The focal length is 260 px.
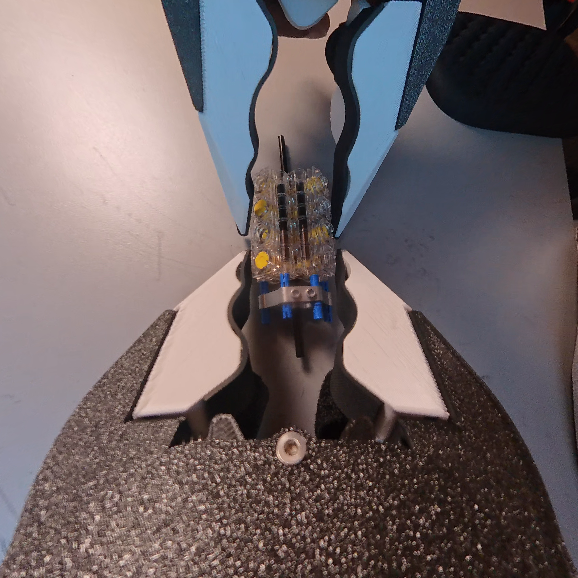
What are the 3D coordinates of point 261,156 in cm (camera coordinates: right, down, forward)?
(-1.9, -9.4, 18.2)

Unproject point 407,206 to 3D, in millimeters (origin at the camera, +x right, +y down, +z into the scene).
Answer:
(89, -63, 192)

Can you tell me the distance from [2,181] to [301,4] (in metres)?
0.178

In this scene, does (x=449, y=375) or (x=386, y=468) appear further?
(x=449, y=375)

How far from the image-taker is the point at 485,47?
0.751 feet

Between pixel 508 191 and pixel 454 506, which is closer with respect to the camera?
pixel 454 506

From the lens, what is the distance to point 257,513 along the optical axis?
45mm

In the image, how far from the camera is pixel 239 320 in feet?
0.343

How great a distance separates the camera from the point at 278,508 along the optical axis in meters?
0.045

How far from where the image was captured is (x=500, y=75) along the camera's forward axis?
8.76 inches

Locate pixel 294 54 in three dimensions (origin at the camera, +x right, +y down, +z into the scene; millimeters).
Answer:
(4, -196, 212)

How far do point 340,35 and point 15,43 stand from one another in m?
0.214

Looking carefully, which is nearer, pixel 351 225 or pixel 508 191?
pixel 351 225

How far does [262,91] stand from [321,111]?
0.048 metres

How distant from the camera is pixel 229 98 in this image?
0.102m

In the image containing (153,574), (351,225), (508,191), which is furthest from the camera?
(508,191)

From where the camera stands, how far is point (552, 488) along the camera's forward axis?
15.6 centimetres

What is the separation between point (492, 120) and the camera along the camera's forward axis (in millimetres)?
222

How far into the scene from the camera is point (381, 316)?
0.299ft

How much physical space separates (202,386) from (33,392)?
114 millimetres

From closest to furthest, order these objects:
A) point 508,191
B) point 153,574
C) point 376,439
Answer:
point 153,574 → point 376,439 → point 508,191

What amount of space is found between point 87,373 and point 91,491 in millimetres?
101

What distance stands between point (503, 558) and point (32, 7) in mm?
343
